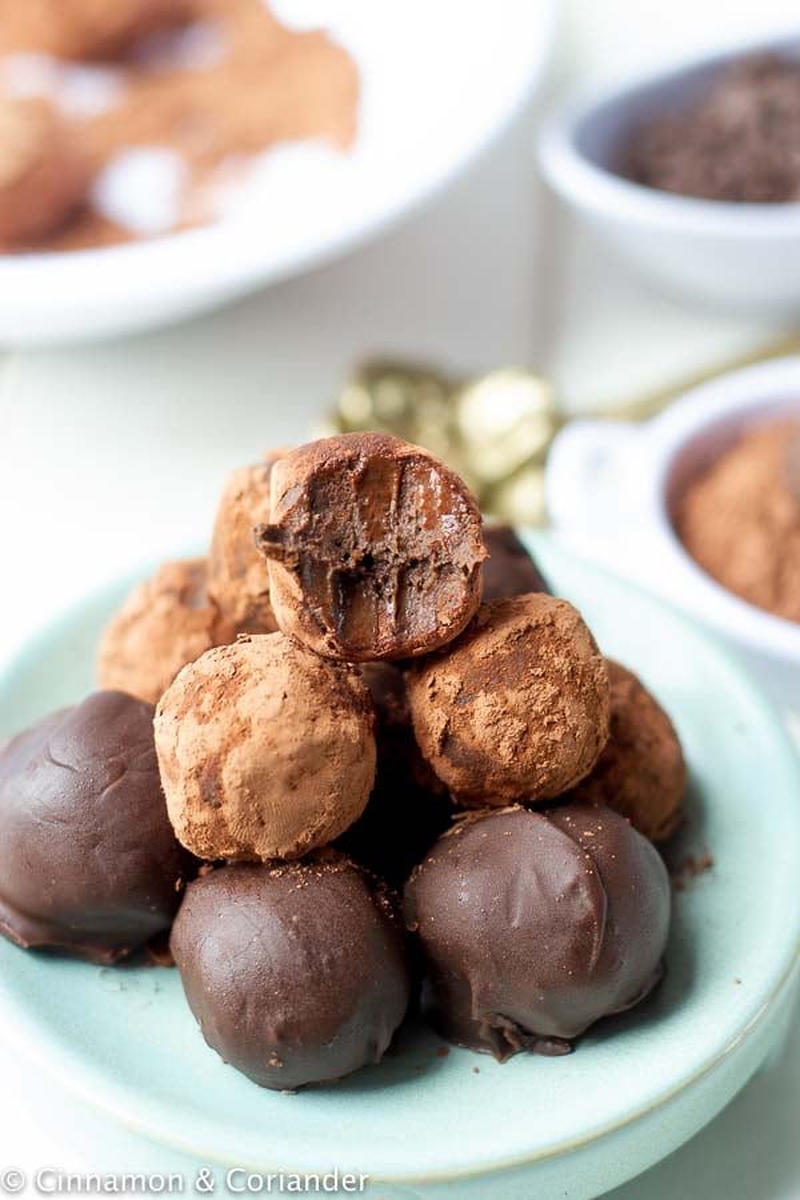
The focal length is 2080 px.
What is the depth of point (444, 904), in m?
0.235
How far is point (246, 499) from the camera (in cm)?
25.8
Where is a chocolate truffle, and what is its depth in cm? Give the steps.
Pixel: (536, 926)
Opposite edges: (424, 1000), (654, 848)
Span in the image = sqrt((654 - 424)**2 + (1000 - 848)**2) = 276 px
Real span ~ 3.1 cm
Depth = focal length * real span / span in the image = 2080 * 3.1 / 276 = 23.4 cm
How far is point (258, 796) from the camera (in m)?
0.232
